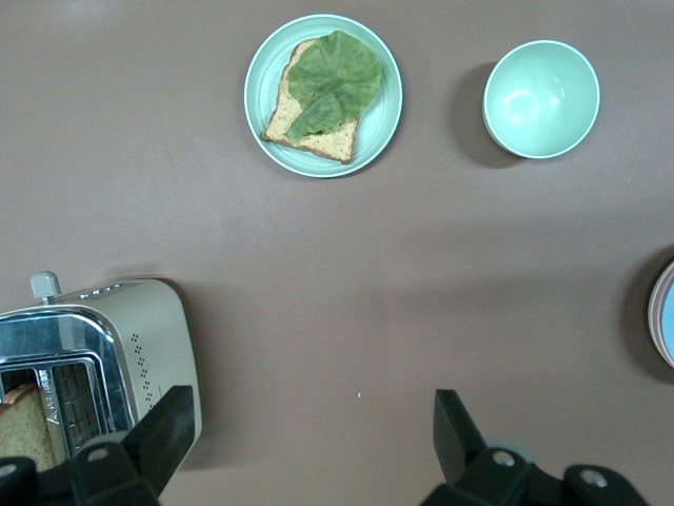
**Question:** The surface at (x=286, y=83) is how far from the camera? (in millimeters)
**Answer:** It's 511 mm away.

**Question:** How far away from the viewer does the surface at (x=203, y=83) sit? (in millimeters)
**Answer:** Its depth is about 533 mm.

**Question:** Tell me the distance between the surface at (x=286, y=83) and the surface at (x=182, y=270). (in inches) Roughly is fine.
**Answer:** Approximately 11 in.

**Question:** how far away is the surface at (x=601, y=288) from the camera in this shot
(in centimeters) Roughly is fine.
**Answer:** It's roughly 55 cm from the lens.

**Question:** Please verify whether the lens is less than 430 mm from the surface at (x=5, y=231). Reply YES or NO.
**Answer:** NO.

